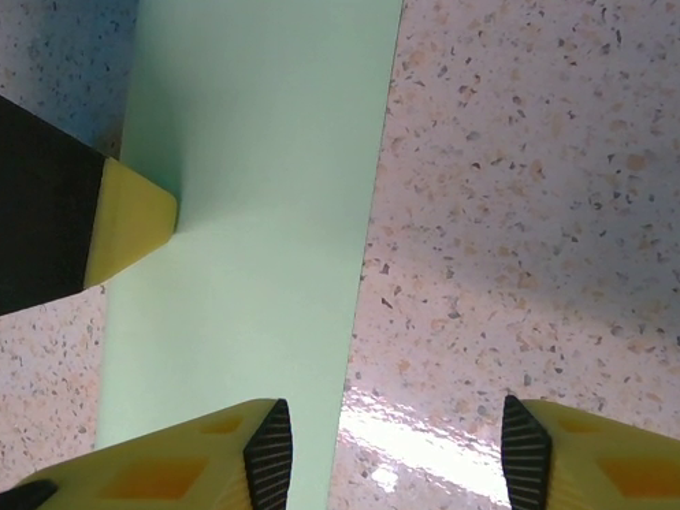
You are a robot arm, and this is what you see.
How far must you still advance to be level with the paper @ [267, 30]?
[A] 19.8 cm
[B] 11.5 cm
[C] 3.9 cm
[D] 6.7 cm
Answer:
B
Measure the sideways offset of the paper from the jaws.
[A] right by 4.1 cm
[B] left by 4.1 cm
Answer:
B
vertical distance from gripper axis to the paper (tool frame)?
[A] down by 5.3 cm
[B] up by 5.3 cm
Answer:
B
